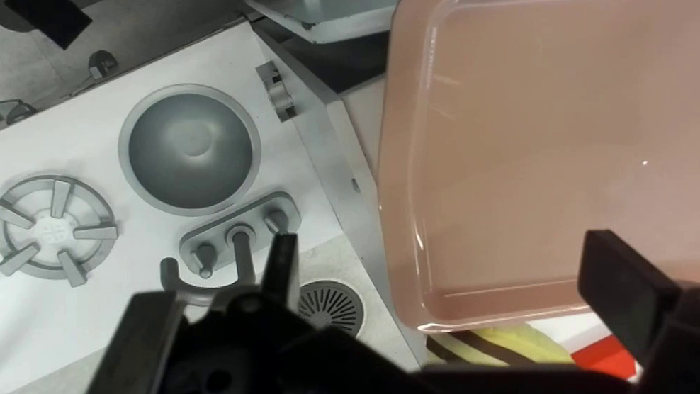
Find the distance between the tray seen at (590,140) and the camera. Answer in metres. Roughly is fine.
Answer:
About 0.21 metres.
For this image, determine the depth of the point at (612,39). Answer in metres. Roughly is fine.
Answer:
Roughly 0.20 metres from the viewpoint.
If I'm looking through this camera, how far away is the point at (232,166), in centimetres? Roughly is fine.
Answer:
Maybe 64 centimetres.
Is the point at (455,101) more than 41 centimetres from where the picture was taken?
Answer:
No
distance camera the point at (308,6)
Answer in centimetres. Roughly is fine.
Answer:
30 centimetres.
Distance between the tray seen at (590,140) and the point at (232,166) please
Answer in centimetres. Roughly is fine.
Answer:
Estimated: 49 centimetres.
